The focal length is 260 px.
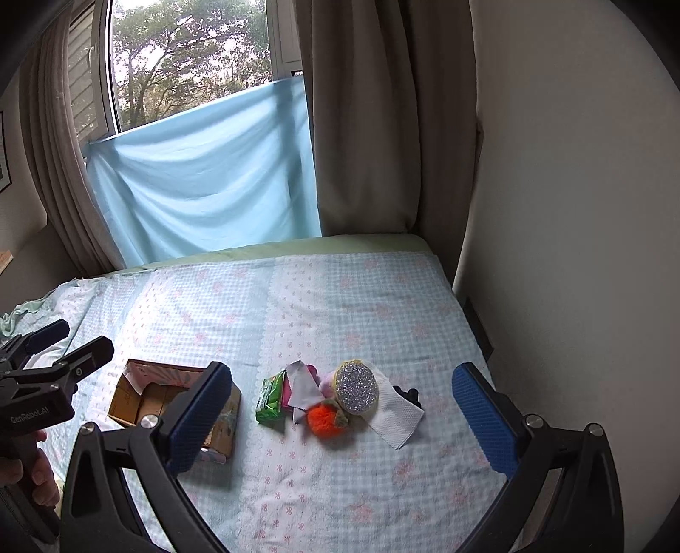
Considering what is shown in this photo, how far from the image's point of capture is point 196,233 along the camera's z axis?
1117 millimetres

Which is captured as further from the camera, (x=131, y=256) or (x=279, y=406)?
(x=131, y=256)

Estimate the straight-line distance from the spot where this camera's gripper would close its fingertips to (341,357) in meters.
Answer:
0.46

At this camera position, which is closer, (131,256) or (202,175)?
(202,175)

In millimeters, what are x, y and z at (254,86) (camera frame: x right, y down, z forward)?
(-350, -828, 786)

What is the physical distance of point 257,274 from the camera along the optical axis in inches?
31.83

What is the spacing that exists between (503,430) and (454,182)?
2.773ft

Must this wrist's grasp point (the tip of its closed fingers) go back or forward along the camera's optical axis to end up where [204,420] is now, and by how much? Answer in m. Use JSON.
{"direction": "back", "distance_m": 0.047}

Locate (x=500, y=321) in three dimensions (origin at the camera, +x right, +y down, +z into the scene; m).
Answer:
(0.482, 0.098, 0.669)

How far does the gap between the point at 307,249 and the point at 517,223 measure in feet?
2.16

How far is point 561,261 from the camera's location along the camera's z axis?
39.4 centimetres

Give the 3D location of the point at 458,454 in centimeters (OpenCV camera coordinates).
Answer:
(22.0, 30.7, 37.5)

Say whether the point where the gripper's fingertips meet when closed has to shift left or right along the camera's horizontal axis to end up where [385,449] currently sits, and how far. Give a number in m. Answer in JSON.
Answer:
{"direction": "right", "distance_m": 0.083}

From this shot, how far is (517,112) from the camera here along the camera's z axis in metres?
0.41

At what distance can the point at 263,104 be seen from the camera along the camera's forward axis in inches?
31.03

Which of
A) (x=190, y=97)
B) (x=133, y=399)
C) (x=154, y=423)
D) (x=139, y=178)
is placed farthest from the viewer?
(x=139, y=178)

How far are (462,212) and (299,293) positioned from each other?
61.2 centimetres

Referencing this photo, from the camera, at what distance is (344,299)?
0.70 metres

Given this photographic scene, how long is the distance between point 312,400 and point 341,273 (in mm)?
407

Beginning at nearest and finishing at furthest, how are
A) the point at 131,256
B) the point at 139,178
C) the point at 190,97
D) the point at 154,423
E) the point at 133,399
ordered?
the point at 154,423 → the point at 133,399 → the point at 190,97 → the point at 139,178 → the point at 131,256

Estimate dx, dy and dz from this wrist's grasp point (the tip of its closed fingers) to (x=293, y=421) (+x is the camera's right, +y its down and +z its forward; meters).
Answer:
(-0.088, 0.213, 0.312)

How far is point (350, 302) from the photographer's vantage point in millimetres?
690

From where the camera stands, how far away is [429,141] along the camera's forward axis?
0.68 m

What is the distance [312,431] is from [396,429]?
0.534 feet

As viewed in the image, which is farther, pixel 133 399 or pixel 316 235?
pixel 316 235

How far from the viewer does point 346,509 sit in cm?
32.9

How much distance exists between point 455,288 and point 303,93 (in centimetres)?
98.5
